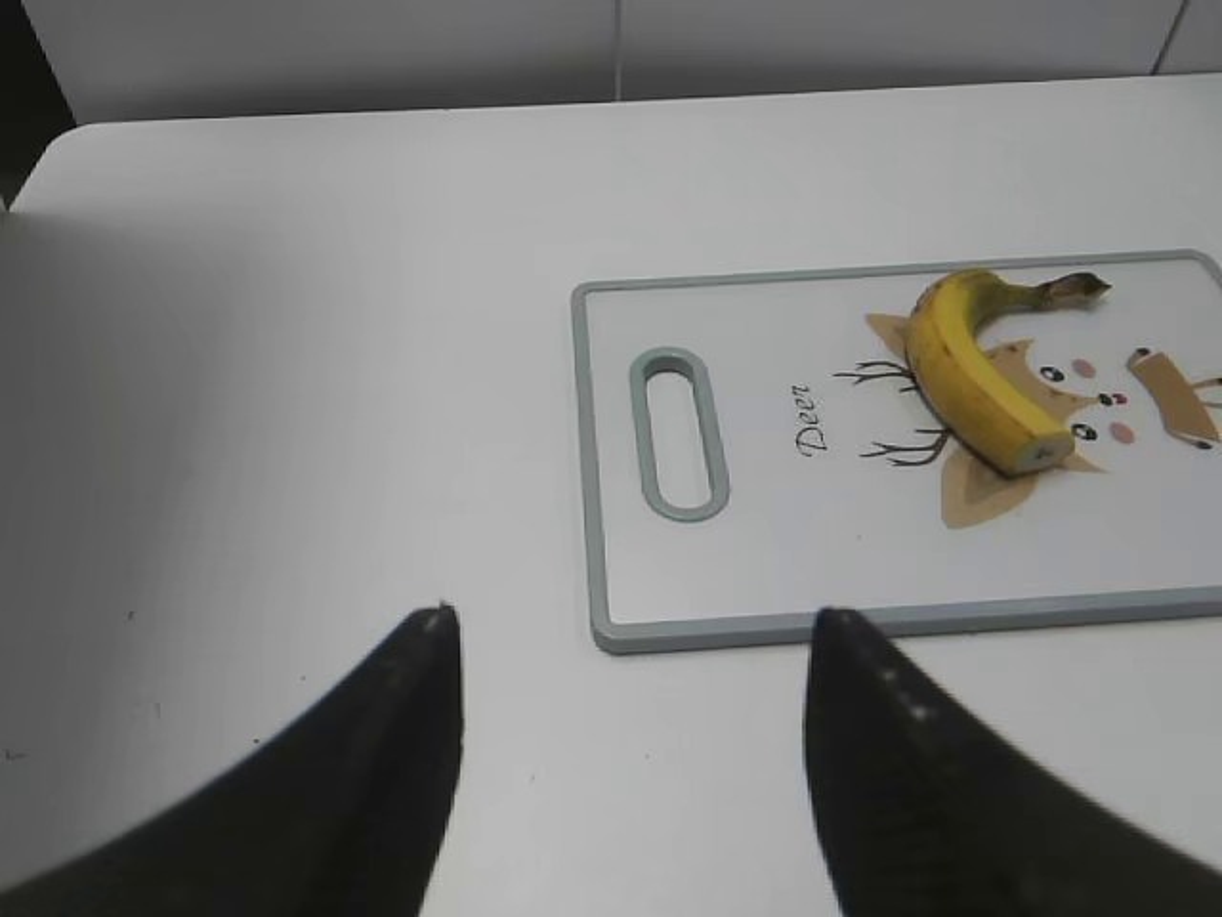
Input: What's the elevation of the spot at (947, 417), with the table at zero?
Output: Its height is 15 millimetres.
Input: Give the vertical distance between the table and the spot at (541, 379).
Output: It's 0 millimetres up.
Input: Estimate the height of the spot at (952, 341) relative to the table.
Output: Its height is 38 millimetres.
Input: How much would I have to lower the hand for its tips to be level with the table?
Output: The drop is 240 millimetres.
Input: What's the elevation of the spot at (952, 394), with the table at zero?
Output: It's 27 millimetres up.
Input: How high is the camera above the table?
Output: The camera is at 352 millimetres.
